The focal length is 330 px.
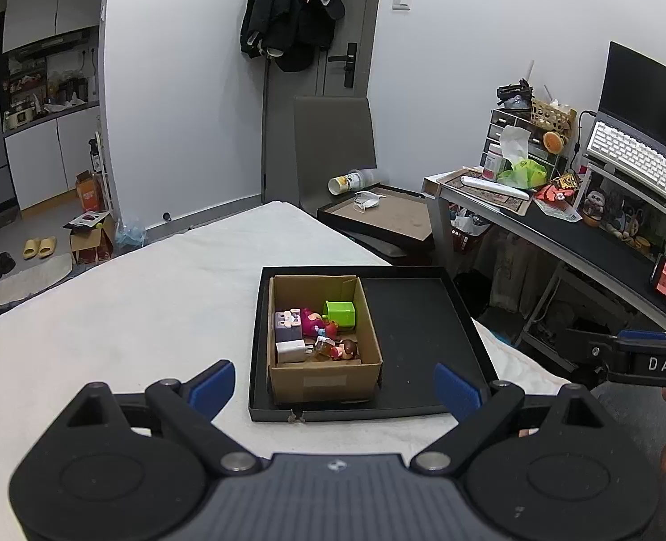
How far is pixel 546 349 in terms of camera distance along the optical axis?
870mm

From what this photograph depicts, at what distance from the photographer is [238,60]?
1.534 metres

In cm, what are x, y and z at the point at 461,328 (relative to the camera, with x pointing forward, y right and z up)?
(64.9, 26.8, -11.8)

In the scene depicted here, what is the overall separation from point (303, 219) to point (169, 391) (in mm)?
919

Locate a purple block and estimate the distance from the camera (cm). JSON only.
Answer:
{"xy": [287, 326], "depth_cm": 54.5}

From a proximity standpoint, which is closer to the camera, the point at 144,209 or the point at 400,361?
the point at 400,361

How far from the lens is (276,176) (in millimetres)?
1959

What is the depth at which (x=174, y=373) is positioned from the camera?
1.643 feet

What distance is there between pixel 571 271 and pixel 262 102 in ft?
5.877

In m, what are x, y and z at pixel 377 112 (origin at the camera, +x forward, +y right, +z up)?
(1.271, 0.183, 0.657)

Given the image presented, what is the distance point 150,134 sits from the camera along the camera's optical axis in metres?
1.434

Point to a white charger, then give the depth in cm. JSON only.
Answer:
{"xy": [289, 351], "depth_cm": 51.7}

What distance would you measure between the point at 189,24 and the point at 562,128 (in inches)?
66.66

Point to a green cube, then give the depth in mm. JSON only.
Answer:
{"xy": [339, 314], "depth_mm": 576}

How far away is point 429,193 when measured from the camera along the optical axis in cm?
71.4

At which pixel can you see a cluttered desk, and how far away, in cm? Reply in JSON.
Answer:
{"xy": [541, 228], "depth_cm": 56.4}

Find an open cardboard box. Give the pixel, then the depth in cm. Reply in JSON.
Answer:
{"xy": [323, 378], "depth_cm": 43.9}

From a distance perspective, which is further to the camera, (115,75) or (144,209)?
(144,209)

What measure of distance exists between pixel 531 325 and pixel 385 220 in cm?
58.6

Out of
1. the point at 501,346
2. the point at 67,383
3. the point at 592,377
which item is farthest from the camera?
the point at 592,377

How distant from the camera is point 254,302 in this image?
67.0 centimetres

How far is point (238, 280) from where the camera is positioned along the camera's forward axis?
731 mm

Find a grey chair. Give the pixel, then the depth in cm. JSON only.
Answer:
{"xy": [334, 143], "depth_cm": 119.6}
